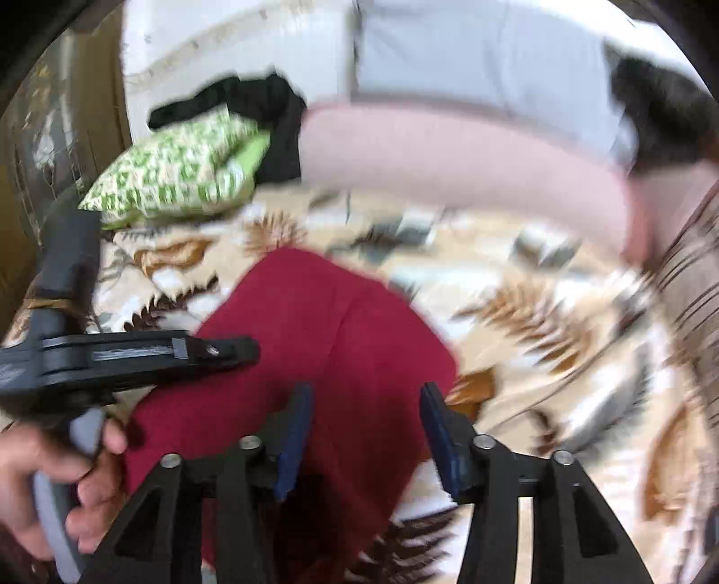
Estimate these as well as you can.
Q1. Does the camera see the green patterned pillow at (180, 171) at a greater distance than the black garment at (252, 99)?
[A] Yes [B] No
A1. [B] No

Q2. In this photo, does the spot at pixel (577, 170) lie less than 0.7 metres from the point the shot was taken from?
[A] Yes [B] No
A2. [A] Yes

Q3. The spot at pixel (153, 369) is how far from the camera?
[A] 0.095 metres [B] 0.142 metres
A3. [A] 0.095 metres

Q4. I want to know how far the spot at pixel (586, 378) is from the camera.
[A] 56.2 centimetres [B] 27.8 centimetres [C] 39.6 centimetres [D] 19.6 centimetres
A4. [D] 19.6 centimetres

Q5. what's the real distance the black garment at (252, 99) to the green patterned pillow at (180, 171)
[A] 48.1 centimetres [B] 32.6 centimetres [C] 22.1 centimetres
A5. [C] 22.1 centimetres

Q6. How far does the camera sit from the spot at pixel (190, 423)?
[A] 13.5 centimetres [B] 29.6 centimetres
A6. [A] 13.5 centimetres

